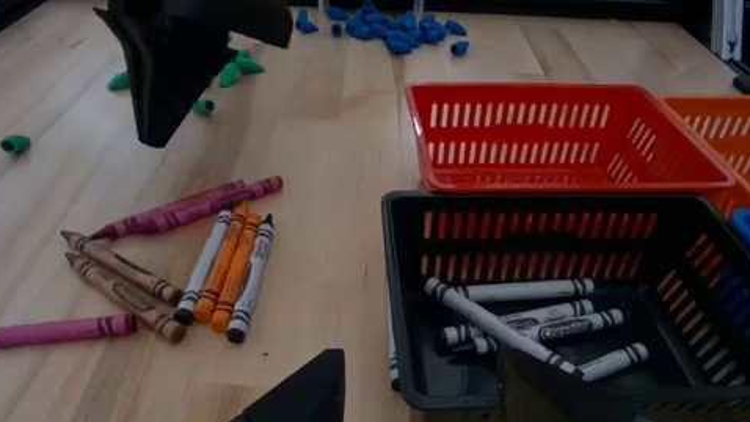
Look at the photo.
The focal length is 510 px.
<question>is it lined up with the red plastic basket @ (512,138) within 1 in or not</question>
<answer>No.</answer>
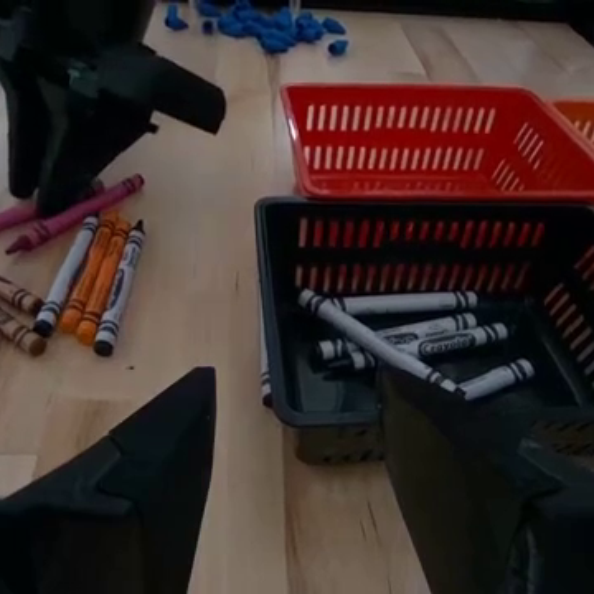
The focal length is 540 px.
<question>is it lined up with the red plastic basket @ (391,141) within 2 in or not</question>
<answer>No.</answer>
